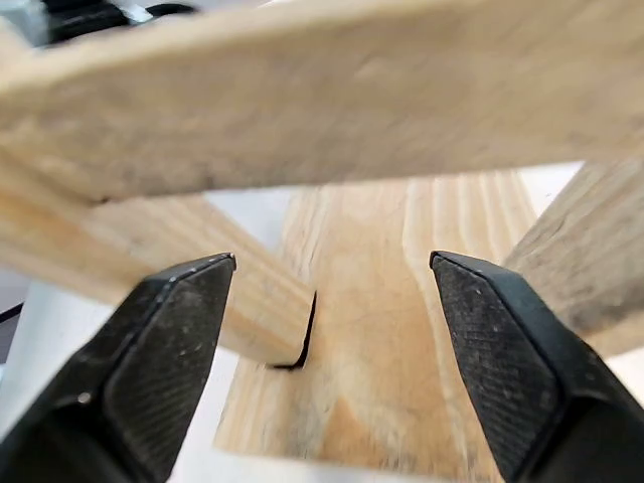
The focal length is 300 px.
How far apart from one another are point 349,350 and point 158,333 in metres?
0.105

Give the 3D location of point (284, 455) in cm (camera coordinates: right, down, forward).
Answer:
(-1.9, 8.9, 13.4)

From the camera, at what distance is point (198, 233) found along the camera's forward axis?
10.4 centimetres

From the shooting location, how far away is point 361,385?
5.43 inches

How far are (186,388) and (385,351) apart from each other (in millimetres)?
95

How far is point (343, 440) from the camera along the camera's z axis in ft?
0.420

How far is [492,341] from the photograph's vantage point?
0.212ft

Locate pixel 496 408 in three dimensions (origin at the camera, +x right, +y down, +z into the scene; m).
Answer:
(0.035, 0.033, 0.064)

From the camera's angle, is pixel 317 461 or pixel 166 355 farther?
pixel 317 461

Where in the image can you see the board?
[403, 333]

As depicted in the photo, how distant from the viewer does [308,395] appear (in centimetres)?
14.5

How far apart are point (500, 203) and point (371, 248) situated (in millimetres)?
81

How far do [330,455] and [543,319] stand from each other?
0.351 feet

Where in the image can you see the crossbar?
(302, 91)

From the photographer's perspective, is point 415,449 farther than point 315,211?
No

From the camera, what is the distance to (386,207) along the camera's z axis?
8.21 inches

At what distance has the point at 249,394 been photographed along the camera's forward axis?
0.511ft

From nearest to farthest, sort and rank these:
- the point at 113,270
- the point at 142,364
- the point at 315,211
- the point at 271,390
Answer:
the point at 142,364 < the point at 113,270 < the point at 271,390 < the point at 315,211

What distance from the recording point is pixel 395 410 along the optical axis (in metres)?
0.126
